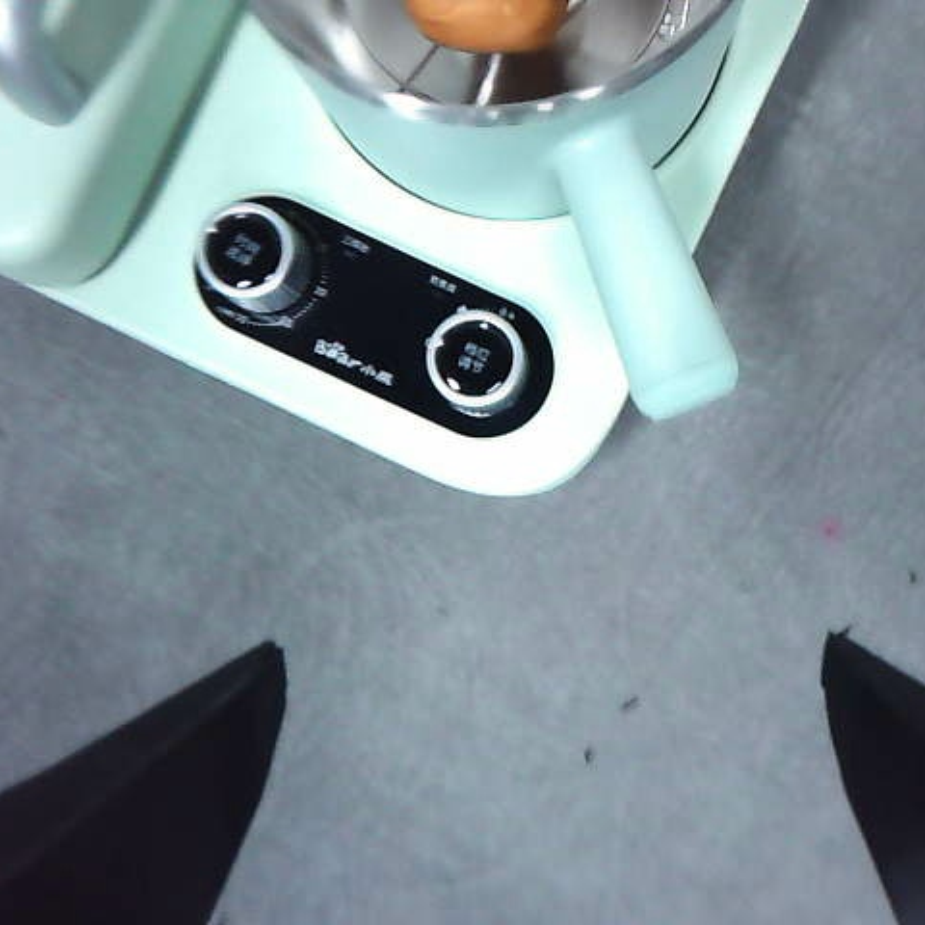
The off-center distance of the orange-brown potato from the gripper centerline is 2 centimetres left.
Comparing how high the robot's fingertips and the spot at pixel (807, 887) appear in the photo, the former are higher.
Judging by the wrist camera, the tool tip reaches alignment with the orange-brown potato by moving up.
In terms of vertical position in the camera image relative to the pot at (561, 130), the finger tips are further down.
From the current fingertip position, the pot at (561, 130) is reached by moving 0 centimetres right, 7 centimetres up and 15 centimetres forward.
